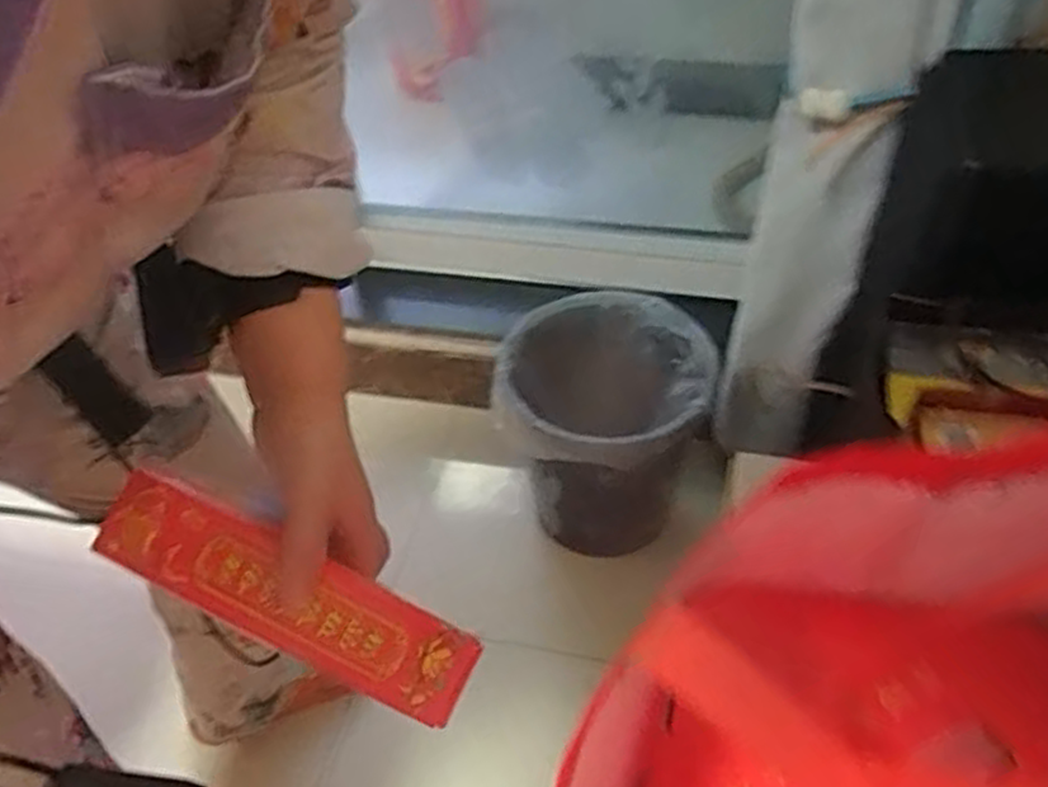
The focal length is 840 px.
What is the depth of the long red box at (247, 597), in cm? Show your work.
Edge pixels: (113, 503), (461, 693)
Physical span ≈ 20.1 cm
Span in pixels = √((461 - 113)² + (693 - 503)²) = 396 px
Distance from the camera = focal length · physical span / span in pixels = 840 · 20.1 / 396 = 42.6 cm
